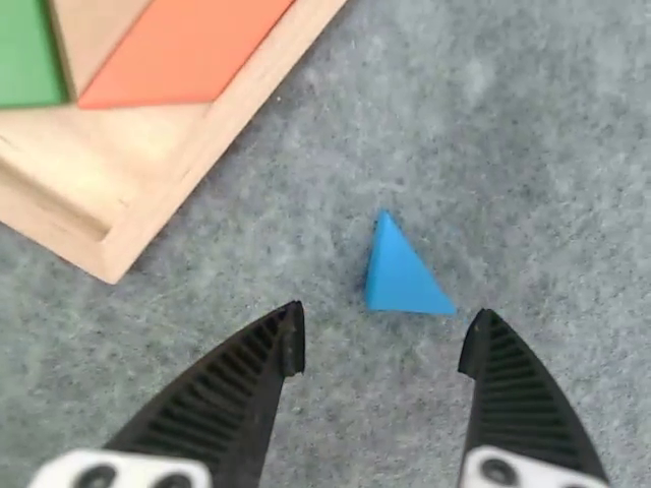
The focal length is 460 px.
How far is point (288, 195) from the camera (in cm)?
14.9
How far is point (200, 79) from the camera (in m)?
0.122
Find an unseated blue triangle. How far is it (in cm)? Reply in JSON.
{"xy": [401, 284], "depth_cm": 16.0}
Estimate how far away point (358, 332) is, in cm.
17.2
